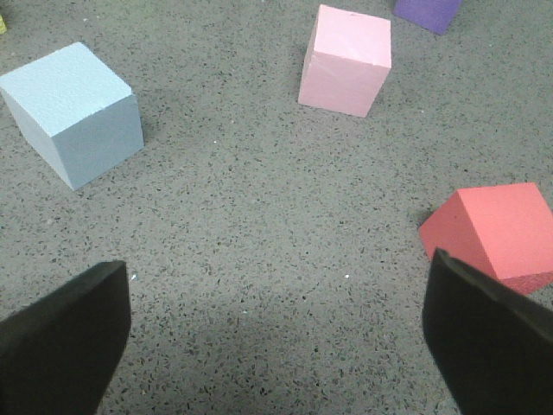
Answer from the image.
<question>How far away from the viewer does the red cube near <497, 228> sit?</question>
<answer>about 26.5 cm</answer>
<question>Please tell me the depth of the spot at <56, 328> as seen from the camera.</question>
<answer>about 7.2 cm</answer>
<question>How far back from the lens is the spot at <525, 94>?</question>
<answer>about 43.2 cm</answer>
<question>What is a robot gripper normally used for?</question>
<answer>It is used for grasping and moving objects.</answer>
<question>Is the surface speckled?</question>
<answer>Yes, it's speckled.</answer>
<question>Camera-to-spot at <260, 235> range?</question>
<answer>about 30.2 cm</answer>
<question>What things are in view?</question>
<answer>Light blue, pink, red and purple blocks, a bit of something yellow, and two dark gripper fingers are on or above a grey speckled surface.</answer>
